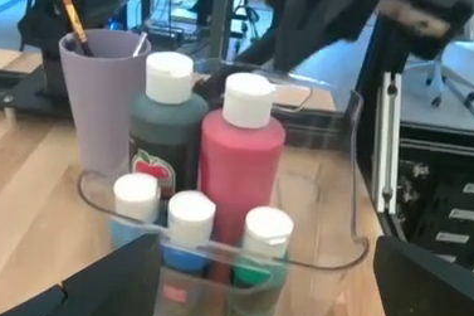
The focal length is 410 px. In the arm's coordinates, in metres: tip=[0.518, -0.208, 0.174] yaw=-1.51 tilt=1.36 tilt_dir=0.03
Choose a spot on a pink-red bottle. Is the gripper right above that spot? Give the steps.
Pink-red bottle: pixel (239, 165)
Going straight down, the gripper lands: below the image
Error right in the image ≈ -0.001 m
Error up in the image ≈ 0.114 m
Image right, in the arm's axes = (cos(yaw), sin(yaw)) = (cos(-1.51), sin(-1.51)) = (0.061, -0.998)
Image up, in the arm's axes = (-sin(yaw), cos(yaw)) = (0.998, 0.061)
Move = error right × image right + error up × image up = -0.001 × (0.061, -0.998) + 0.114 × (0.998, 0.061) = (0.114, 0.008) m
Target = tip + move = (0.518, -0.208) + (0.114, 0.008) = (0.632, -0.200) m
Distance to move = √(0.114² + 0.008²) = 0.114 m
Lined up (within 0.02 m)? 0.114 ≥ 0.02, so no
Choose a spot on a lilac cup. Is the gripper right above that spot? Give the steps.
Lilac cup: pixel (99, 88)
Going straight down, the gripper lands: below the image
Error right in the image ≈ -0.112 m
Error up in the image ≈ 0.237 m
Image right, in the arm's axes = (cos(yaw), sin(yaw)) = (cos(-1.51), sin(-1.51)) = (0.061, -0.998)
Image up, in the arm's axes = (-sin(yaw), cos(yaw)) = (0.998, 0.061)
Move = error right × image right + error up × image up = -0.112 × (0.061, -0.998) + 0.237 × (0.998, 0.061) = (0.230, 0.126) m
Target = tip + move = (0.518, -0.208) + (0.230, 0.126) = (0.748, -0.082) m
Distance to move = √(0.230² + 0.126²) = 0.262 m
Lined up (within 0.02 m)? 0.262 ≥ 0.02, so no
